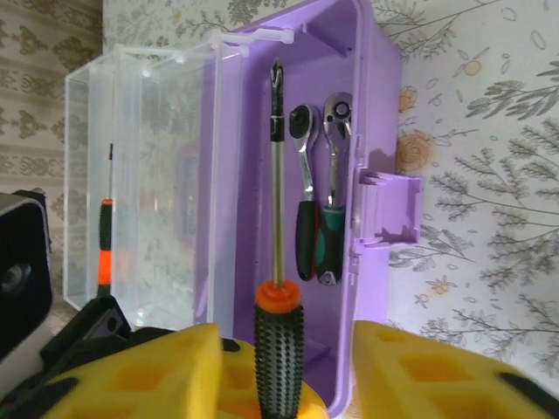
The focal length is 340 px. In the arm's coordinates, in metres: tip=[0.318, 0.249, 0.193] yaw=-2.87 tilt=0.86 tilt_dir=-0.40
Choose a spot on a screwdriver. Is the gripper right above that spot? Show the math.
Screwdriver: pixel (278, 310)
Where the gripper would land: (462, 271)
Offset right in the image ≈ 0.008 m (measured parallel to the ground, though from here the point appears left of the landing spot)
Offset up in the image ≈ 0.011 m (measured parallel to the ground, though from here the point appears below the landing spot)
Image right, in the arm's axes = (cos(yaw), sin(yaw)) = (cos(-2.87), sin(-2.87)) = (-0.963, -0.268)
Image up, in the arm's axes = (-sin(yaw), cos(yaw)) = (0.268, -0.963)
Move = offset right × image right + offset up × image up = 0.008 × (-0.963, -0.268) + 0.011 × (0.268, -0.963) = (-0.005, -0.013) m
Goal = tip + move = (0.318, 0.249) + (-0.005, -0.013) = (0.313, 0.236) m
Distance to move = √((-0.005)² + (-0.013)²) = 0.014 m
Lined up (within 0.02 m)? 0.014 < 0.02, so yes
